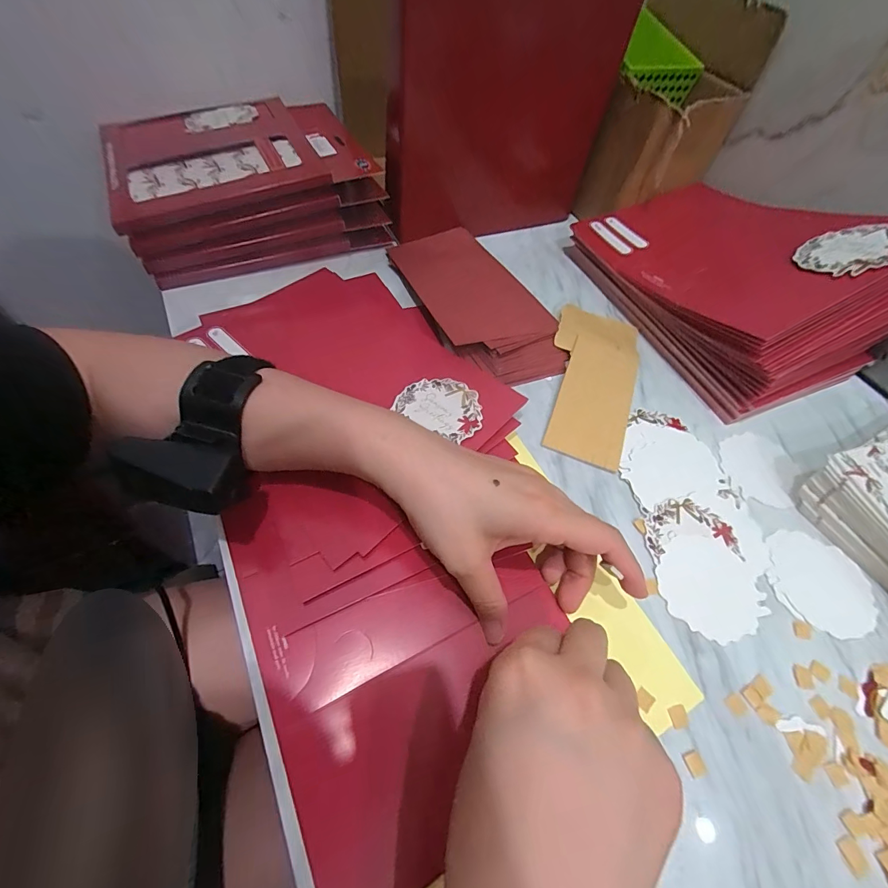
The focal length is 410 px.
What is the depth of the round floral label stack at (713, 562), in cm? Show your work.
Opposite edges: (684, 497), (726, 644)
Actual size ≈ 10.7 cm
Apparent size = √((726 - 684)² + (644 - 497)²) = 153 px
Distance = focal length · actual size / apparent size = 410 · 10.7 / 153 = 28.7 cm
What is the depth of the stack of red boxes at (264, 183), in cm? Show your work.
Opposite edges: (108, 211), (377, 163)
Actual size ≈ 28.7 cm
Apparent size = √((377 - 108)² + (211 - 163)²) = 273 px
Distance = focal length · actual size / apparent size = 410 · 28.7 / 273 = 43.1 cm
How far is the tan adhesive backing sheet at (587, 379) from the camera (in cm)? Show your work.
Opposite edges: (605, 317), (576, 460)
Actual size ≈ 13.2 cm
Apparent size = √((605 - 576)² + (460 - 317)²) = 146 px
Distance = focal length · actual size / apparent size = 410 · 13.2 / 146 = 37.1 cm
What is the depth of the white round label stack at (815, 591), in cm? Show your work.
Opposite edges: (768, 537), (871, 632)
Actual size ≈ 9.9 cm
Apparent size = √((871 - 768)² + (632 - 537)²) = 140 px
Distance = focal length · actual size / apparent size = 410 · 9.9 / 140 = 29.0 cm
